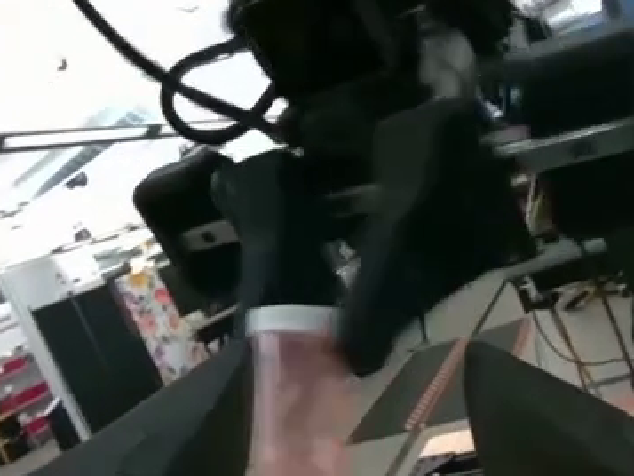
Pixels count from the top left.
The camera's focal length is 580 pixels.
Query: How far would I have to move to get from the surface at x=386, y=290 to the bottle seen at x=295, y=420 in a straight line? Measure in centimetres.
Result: 4.1 cm
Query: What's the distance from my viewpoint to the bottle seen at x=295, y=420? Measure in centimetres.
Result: 12.6 cm
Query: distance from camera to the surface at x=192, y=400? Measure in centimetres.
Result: 7.7 cm
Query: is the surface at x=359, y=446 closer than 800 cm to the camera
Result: Yes
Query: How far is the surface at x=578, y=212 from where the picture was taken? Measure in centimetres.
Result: 18.5 cm
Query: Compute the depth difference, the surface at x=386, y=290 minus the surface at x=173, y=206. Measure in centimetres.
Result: -7.8 cm
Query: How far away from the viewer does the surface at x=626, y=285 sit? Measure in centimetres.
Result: 58.8 cm
